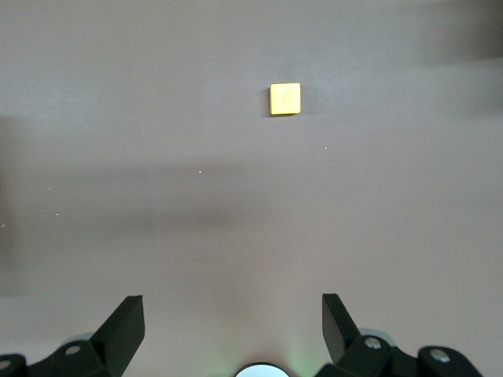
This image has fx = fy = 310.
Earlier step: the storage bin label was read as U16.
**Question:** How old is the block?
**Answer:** I can't tell its age from the photo.

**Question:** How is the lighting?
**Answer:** Soft, with faint shadows

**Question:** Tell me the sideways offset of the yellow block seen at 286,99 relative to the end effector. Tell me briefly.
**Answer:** Something like 7.1 cm right.

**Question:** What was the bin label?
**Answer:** U16

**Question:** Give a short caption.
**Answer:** Yellow block on a grey surface

